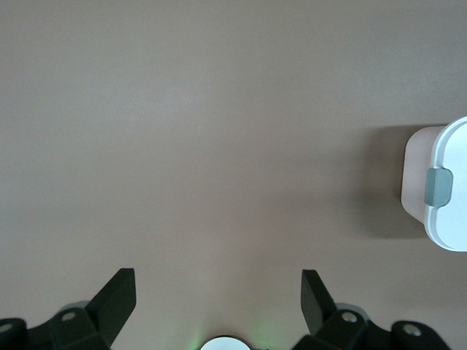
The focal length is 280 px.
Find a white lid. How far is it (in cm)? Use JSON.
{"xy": [446, 219], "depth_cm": 48.3}
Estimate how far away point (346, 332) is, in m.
0.096
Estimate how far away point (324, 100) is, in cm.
60.4
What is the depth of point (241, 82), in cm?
60.2
